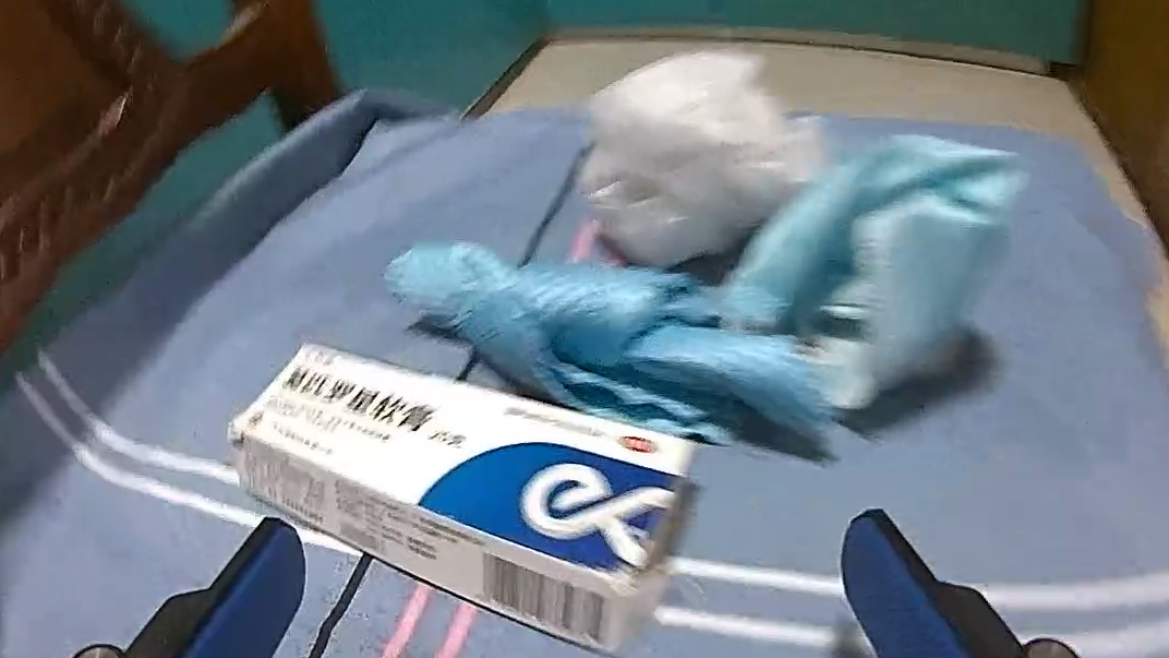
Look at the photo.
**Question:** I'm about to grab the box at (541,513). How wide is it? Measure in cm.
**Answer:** around 5.3 centimeters

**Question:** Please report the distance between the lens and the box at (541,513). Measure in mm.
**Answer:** around 147 millimeters

